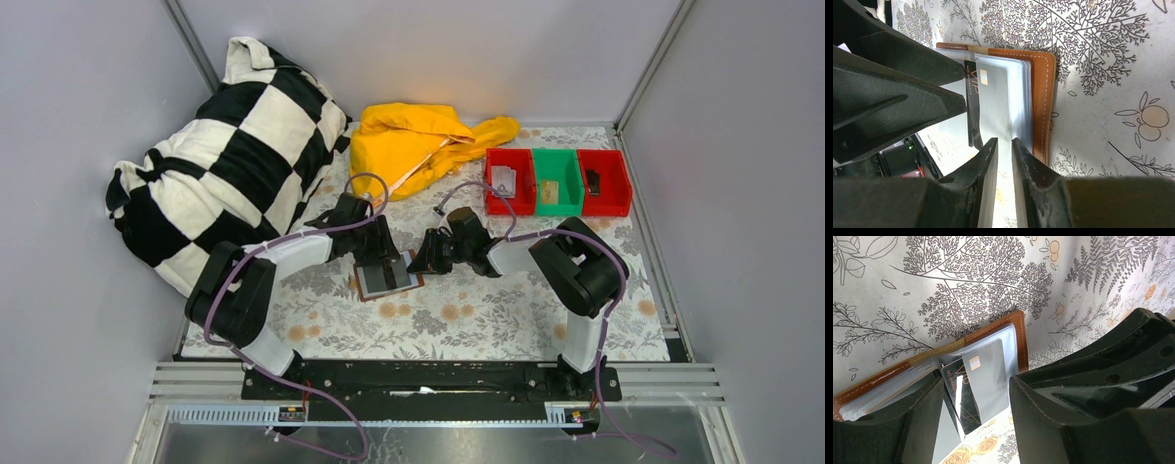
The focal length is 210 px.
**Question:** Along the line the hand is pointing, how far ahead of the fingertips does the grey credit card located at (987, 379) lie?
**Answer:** 1.3 cm

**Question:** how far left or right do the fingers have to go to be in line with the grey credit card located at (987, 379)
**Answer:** 0.8 cm to the right

